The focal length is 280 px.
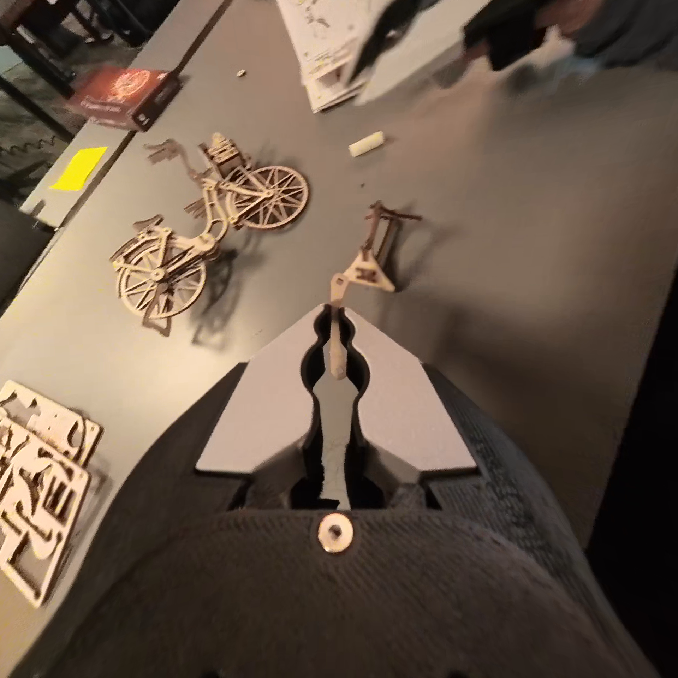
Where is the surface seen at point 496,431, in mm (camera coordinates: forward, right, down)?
(73, 41, 24)

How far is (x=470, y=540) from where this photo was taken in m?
0.05

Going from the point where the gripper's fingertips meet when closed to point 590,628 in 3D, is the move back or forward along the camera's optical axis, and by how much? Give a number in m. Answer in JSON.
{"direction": "back", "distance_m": 0.110}

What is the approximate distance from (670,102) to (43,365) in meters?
0.54

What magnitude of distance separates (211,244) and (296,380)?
0.18 metres

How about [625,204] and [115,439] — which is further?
[115,439]

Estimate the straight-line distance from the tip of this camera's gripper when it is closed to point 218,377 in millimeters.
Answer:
118

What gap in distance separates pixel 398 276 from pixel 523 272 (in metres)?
0.07

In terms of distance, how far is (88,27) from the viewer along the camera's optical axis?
2.79m

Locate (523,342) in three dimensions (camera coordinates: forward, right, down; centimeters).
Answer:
(15.4, 10.0, 0.2)

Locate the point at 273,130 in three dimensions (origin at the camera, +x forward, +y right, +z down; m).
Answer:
(0.294, -0.067, -0.215)

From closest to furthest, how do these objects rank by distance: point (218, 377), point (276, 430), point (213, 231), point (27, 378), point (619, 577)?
point (276, 430) < point (619, 577) < point (218, 377) < point (213, 231) < point (27, 378)

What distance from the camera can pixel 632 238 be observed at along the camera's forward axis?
5.99 inches

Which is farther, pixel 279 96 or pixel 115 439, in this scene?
pixel 279 96

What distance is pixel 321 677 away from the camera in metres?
0.04

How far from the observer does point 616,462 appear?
4.99 inches

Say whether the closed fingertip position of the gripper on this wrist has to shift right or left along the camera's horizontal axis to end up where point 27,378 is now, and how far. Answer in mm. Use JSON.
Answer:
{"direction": "left", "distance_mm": 321}

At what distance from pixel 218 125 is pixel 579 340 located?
0.41m

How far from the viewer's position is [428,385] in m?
0.09

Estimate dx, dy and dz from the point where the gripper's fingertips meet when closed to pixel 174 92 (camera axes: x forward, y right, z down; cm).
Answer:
(24.3, -22.9, -32.8)

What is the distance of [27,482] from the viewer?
0.23m

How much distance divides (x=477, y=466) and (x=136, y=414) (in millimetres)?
254

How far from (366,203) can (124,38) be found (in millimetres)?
2244

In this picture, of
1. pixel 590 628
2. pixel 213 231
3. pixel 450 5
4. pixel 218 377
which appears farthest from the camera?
pixel 213 231

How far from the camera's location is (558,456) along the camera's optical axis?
0.13m

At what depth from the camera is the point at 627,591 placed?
0.11 m
